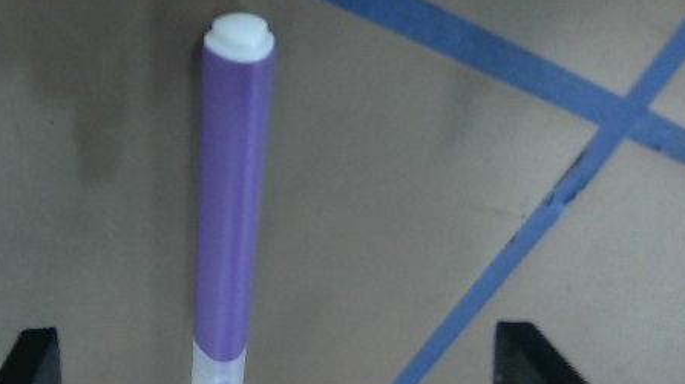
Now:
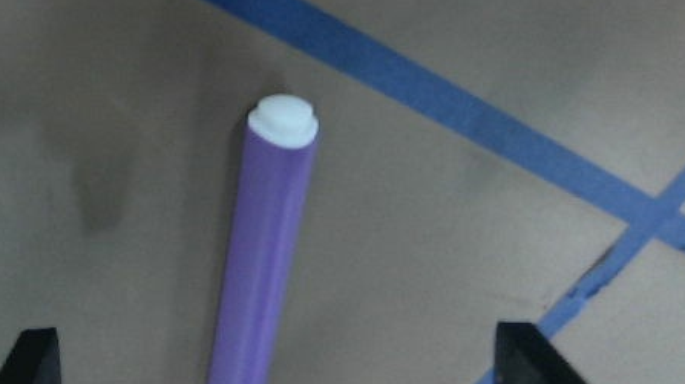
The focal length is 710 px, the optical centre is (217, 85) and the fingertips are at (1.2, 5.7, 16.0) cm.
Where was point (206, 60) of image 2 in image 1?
out of view
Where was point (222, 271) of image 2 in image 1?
[196, 197]
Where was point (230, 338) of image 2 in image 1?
[210, 263]
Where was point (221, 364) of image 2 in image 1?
[204, 290]
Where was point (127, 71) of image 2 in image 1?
out of view
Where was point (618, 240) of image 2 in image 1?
[590, 143]
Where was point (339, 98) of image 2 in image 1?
[294, 13]
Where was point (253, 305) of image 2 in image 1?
[229, 227]
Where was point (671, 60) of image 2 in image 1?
out of view
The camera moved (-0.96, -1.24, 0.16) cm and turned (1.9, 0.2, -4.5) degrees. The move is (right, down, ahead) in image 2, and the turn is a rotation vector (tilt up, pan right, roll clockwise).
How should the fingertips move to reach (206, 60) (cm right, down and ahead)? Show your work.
In image 1: out of view, so can't triangulate
Depth ~ 15.1 cm
Right of the camera = (x - centre x) * depth / focal length = (206 - 217) * 15.1 / 710 = -0.2 cm
Down from the camera = (y - centre y) * depth / focal length = (60 - 85) * 15.1 / 710 = -0.5 cm
Offset = (right, down, depth) - fingertips = (-0.2, -0.5, 15.1) - (1.2, 5.7, 16.0) = (-1.4, -6.2, -0.9) cm
Would closing now pinch that exact spot? no
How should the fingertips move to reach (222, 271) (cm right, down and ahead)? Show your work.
In image 1: (196, 197)
Lens distortion: small
Without the rotation = (196, 197) rotated by (-1.9, -0.2, 4.5) degrees = (184, 219)
Parallax in y = 219 - 271 = -52 px
Pixels from centre = 219 - 85 = 134 px
Depth = (focal length * move down - pixels from centre * move ahead) / parallax = (710 * (-1.24) - 134 * 0.16) / (-52) = (-880.4 - 21.44) / (-52) = -901.84 / (-52) = 17.3 cm
Right of the camera = (x - centre x) * depth / focal length = (222 - 217) * 17.3 / 710 = 0.1 cm
Down from the camera = (y - centre y) * depth / focal length = (271 - 85) * 17.3 / 710 = 4.5 cm
Offset = (right, down, depth) - fingertips = (0.1, 4.5, 17.3) - (1.2, 5.7, 16.0) = (-1.1, -1.2, 1.3) cm
Would closing now pinch that exact spot? maybe
